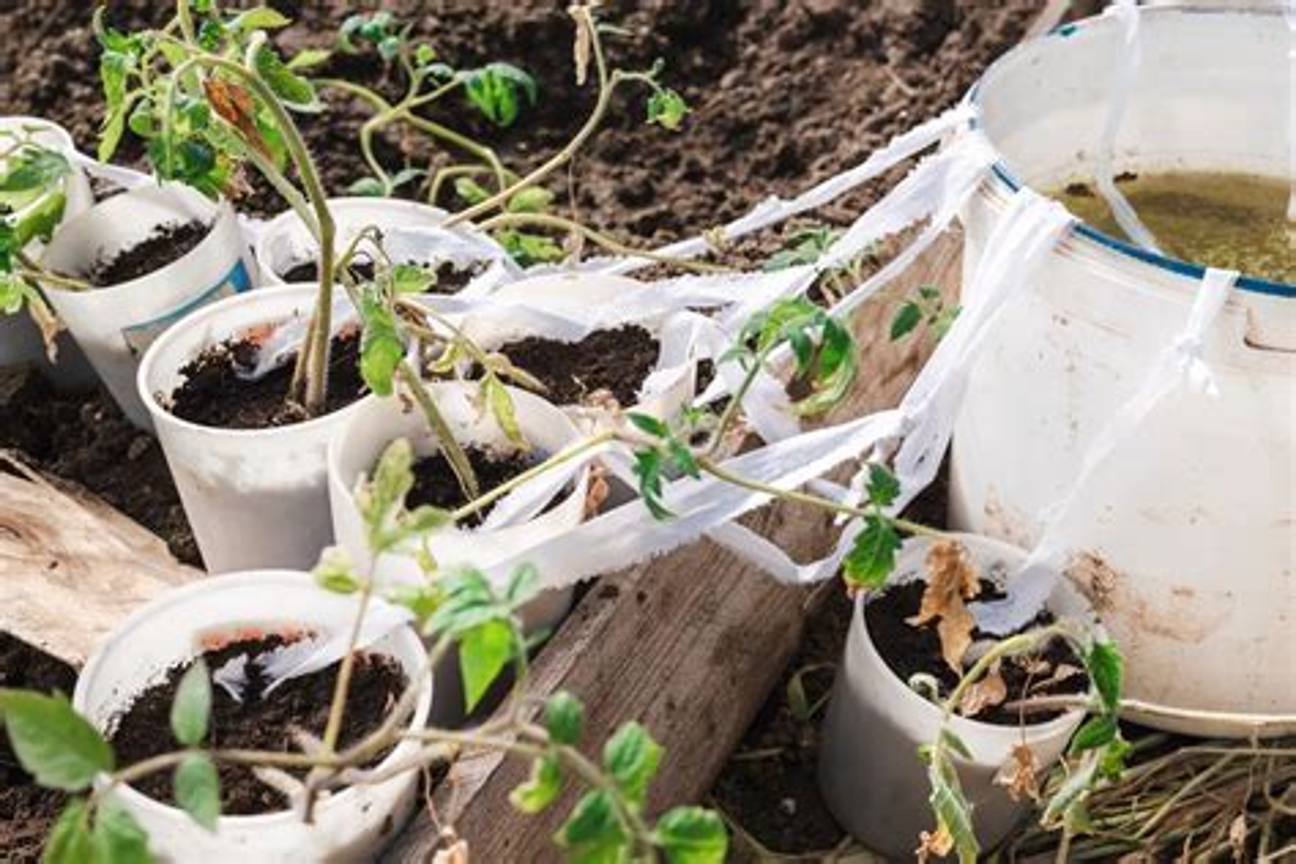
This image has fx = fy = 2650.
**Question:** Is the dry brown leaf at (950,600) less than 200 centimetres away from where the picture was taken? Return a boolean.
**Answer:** True

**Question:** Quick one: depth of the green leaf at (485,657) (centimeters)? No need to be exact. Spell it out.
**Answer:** Seventy-three centimetres.

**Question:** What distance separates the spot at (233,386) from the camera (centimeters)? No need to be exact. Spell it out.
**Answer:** Ninety-seven centimetres.

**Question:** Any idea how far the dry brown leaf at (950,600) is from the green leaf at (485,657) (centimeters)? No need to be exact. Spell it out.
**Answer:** Twenty-three centimetres.

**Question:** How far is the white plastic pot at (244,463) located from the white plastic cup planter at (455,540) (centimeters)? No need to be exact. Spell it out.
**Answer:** Ten centimetres.

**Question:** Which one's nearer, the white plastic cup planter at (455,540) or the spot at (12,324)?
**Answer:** The white plastic cup planter at (455,540).

